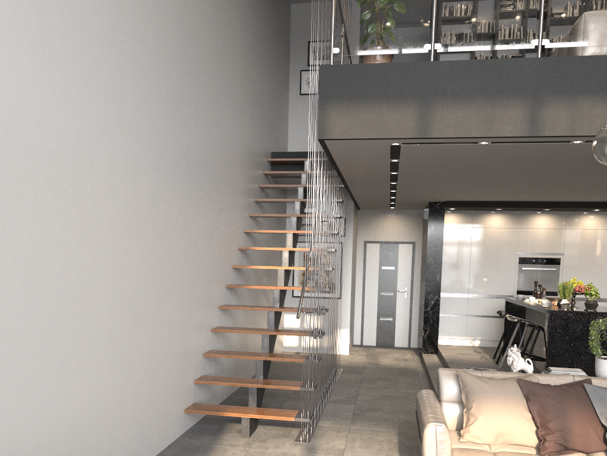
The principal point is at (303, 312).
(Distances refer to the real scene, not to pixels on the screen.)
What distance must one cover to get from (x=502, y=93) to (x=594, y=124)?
0.74 metres

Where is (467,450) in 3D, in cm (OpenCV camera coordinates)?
(109, 91, 345)

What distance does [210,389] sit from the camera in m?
5.53

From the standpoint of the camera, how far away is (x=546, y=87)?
4.07 m

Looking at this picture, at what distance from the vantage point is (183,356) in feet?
15.6

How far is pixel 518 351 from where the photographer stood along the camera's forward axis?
165 inches

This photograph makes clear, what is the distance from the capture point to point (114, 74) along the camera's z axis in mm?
3389

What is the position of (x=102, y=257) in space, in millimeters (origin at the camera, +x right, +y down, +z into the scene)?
(-1295, -351, 3339)

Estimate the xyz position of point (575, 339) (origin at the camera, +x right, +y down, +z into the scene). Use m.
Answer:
(2.98, 0.29, 5.69)

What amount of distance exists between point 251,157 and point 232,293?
1.88 meters

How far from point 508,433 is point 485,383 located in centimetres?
37

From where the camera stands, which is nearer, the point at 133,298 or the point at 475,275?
the point at 133,298

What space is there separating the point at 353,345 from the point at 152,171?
6795mm

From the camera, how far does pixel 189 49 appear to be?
4.61 metres

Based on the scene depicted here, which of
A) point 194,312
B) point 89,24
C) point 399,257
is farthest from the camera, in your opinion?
point 399,257

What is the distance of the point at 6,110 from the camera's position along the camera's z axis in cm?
247

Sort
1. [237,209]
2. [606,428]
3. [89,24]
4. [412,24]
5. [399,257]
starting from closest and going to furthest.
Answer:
[89,24] → [606,428] → [412,24] → [237,209] → [399,257]

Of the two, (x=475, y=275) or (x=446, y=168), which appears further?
(x=475, y=275)

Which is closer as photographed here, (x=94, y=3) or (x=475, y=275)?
(x=94, y=3)

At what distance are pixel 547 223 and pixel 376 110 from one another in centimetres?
547

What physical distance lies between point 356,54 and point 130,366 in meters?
3.12

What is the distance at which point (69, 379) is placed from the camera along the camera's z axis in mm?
3045

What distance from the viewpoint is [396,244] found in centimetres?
1002
